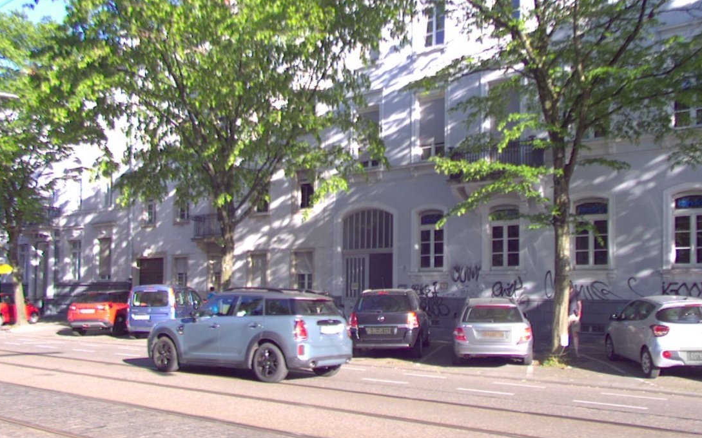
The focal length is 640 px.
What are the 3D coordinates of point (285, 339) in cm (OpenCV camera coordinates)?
(-108, 194, 1056)

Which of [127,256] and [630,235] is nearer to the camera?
[630,235]

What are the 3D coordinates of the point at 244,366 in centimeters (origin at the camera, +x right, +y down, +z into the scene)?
(-185, 252, 1112)

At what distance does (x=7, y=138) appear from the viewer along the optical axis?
94.8 ft

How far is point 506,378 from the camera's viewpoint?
1236 centimetres

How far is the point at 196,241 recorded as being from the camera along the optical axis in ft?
94.4

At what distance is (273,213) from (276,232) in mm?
789

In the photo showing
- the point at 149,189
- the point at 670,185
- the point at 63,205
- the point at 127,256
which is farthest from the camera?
the point at 63,205

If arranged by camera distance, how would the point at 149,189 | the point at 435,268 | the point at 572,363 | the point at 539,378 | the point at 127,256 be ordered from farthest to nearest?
the point at 127,256
the point at 149,189
the point at 435,268
the point at 572,363
the point at 539,378

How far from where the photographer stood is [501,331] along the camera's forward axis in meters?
13.0

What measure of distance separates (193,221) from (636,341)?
20814 millimetres

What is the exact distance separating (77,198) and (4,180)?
9646mm

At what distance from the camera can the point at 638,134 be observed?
17.8m

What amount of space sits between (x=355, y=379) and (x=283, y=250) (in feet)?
46.8

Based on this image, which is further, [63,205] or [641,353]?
[63,205]

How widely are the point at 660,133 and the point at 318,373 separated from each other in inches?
481

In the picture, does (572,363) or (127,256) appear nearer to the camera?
(572,363)

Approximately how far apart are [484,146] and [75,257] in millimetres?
24316

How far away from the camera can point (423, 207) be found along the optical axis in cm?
2169

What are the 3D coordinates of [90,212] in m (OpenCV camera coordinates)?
(-13.66, -0.31, 34.28)

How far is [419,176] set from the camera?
22002 mm

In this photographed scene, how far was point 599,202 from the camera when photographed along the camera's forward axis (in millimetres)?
18327

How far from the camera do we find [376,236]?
22.9m
